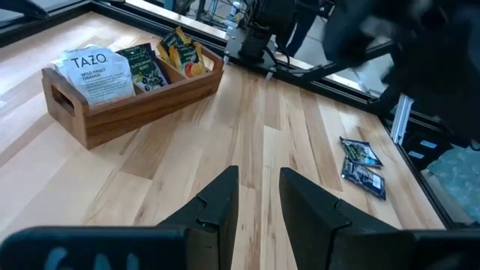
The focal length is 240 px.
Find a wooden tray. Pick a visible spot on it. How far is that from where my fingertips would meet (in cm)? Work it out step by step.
Where the fingertips would meet: at (264, 179), depth ≈ 11.0 cm
Wooden tray: at (95, 124), depth ≈ 26.3 cm
Ahead = object depth - fingertip depth = 26.3 - 11.0 = 15.3 cm
Right of the fingertips ≈ -16.9 cm
Down from the fingertips ≈ -3.3 cm
Total distance = √(ahead² + right² + down²) = √(15.3² + (-16.9)² + (-3.3)²) = 23.0 cm
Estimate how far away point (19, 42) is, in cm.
37.1
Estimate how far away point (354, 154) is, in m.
0.448
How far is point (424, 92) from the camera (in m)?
0.157
